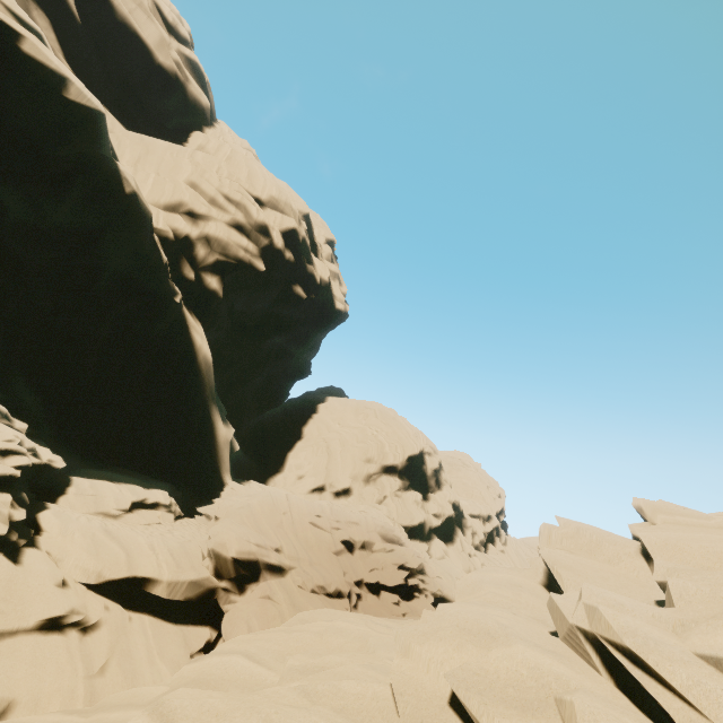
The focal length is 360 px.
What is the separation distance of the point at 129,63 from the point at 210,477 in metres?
35.5

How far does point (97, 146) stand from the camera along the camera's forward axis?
15.8m

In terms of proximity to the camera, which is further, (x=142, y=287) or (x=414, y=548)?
(x=414, y=548)

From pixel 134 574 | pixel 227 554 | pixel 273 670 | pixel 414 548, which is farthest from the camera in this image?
pixel 414 548

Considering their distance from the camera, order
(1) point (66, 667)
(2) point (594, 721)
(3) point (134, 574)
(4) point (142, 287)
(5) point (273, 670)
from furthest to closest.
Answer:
(4) point (142, 287), (3) point (134, 574), (1) point (66, 667), (5) point (273, 670), (2) point (594, 721)

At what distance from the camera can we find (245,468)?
1028 inches

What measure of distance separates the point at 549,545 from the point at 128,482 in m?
15.5

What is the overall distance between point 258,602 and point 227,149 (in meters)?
36.6

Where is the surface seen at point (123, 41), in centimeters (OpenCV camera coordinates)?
(-1984, -2672, 3016)

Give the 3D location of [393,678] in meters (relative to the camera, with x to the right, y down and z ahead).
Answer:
(0.29, 2.90, 3.31)

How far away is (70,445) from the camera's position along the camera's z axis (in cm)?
1545

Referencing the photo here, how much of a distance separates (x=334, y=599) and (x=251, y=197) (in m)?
28.9

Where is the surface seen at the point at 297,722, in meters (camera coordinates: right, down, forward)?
(-0.52, 2.93, 2.94)

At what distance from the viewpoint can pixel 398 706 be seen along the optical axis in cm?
309

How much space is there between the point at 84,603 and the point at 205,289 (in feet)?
60.7

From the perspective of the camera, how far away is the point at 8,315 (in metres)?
14.8

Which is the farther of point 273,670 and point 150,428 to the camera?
point 150,428

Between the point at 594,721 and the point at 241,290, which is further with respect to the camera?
the point at 241,290

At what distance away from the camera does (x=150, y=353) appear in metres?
19.3

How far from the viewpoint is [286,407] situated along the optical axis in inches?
1321

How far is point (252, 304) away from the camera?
101 ft

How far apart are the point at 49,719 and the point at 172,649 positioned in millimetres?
6217

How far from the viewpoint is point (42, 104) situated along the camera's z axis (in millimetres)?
13867
